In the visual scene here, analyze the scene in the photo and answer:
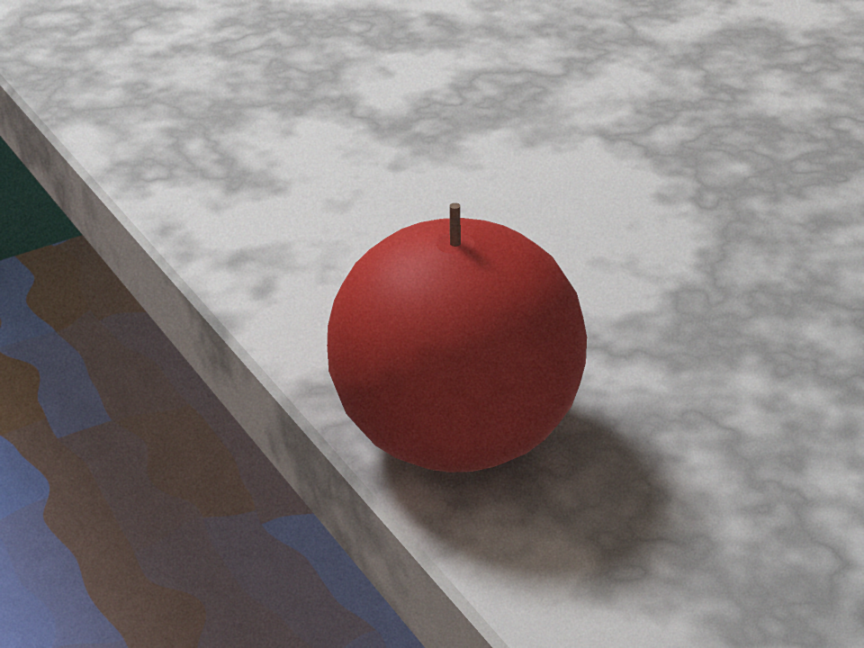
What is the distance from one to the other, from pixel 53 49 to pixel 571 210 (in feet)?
0.700

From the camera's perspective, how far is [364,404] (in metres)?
0.379

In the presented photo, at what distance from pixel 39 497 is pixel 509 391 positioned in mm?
1229

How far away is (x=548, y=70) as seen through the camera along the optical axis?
1.887 feet

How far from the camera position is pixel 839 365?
1.423 feet

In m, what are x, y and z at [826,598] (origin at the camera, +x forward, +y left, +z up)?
(0.365, -0.087, -0.061)

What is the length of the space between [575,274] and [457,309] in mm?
110

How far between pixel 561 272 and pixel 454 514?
6.2 cm

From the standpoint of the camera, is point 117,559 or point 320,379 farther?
point 117,559

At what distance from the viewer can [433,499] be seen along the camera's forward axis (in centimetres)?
39.4

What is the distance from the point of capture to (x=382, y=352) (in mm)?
371

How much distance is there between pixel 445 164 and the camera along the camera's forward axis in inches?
20.61

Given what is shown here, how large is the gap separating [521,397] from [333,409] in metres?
0.069

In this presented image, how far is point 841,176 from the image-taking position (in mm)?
513

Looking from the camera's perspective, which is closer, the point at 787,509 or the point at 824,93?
the point at 787,509

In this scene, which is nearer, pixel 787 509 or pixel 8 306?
pixel 787 509

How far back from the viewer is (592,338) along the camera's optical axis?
0.446 meters

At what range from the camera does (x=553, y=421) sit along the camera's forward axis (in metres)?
0.385

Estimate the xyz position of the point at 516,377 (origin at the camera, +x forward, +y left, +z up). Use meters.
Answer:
(0.369, -0.019, -0.012)

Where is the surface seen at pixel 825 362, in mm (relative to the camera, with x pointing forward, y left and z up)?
(435, -104, -10)

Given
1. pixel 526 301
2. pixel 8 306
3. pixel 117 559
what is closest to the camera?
pixel 526 301

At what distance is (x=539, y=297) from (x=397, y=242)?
36mm

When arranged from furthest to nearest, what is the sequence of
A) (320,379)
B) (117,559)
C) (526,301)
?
(117,559), (320,379), (526,301)
